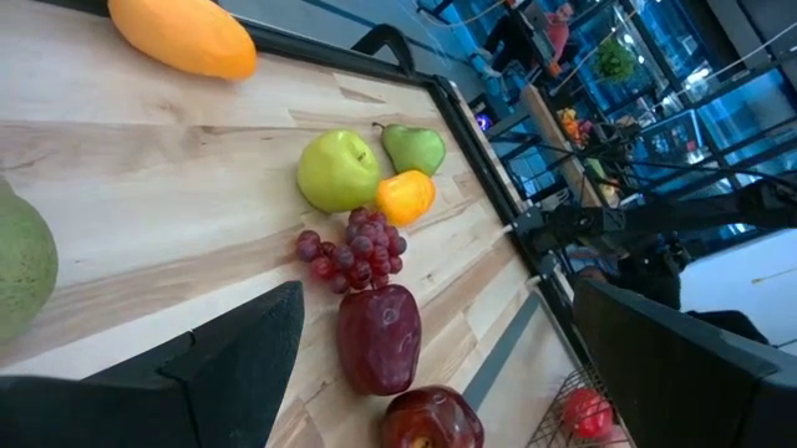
Vertical direction in the photo, the green apple at pixel <339, 176> to the dark maroon apple at pixel <377, 315>: down.
The way the green pear at pixel <414, 144> must go, vertically in the frame, to land at the dark maroon apple at pixel <377, 315> is down.
On the horizontal axis of the image, the dark maroon apple at pixel <377, 315> is positioned relative to the gripper on the left.
In camera directions, the red fruit at pixel <394, 260> must be moved to the green apple at pixel <339, 176> by 4.8 centimeters left, 7.6 centimeters up and 1.3 centimeters back.
the depth move for the dark maroon apple at pixel <377, 315> to reach the green pear at pixel <414, 144>, relative to the camera, is farther
